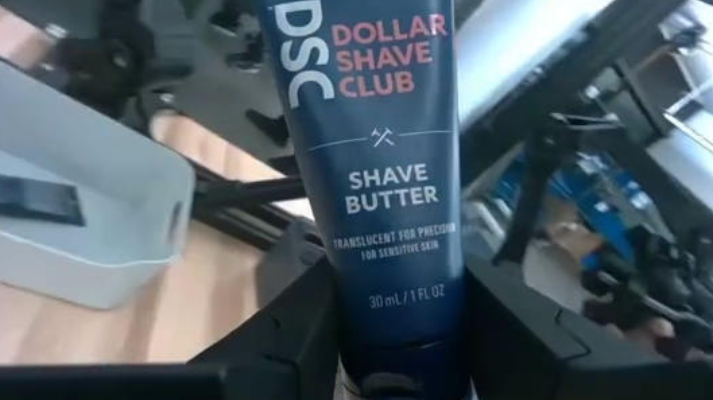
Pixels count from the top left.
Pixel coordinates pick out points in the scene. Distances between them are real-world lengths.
Straight-line distance, pixel [189, 139] to pixel [398, 150]? A rough figure will do. Answer: 23 inches
What depth would a depth sensor at the camera report for pixel [108, 158]? A rough figure will do. Answer: 16 inches
Measure how far pixel [10, 45] and pixel [108, 158] are from each other. A rough figure will do. Answer: 8 inches
Check whether pixel [10, 45] lies at a greater depth than pixel [268, 348]. Return a boolean. Answer: True
How distant is pixel [479, 37] from pixel [90, 217]? A rough figure will do. Answer: 181 inches
Need depth of pixel [189, 139] from the camera. A rough figure will do. Answer: 24 inches
Compare the depth of pixel [398, 150] and pixel [479, 37]. Which is farther? Answer: Pixel [479, 37]
quick q: pixel [90, 217] under 40 inches from the cam? Return a boolean. Answer: True
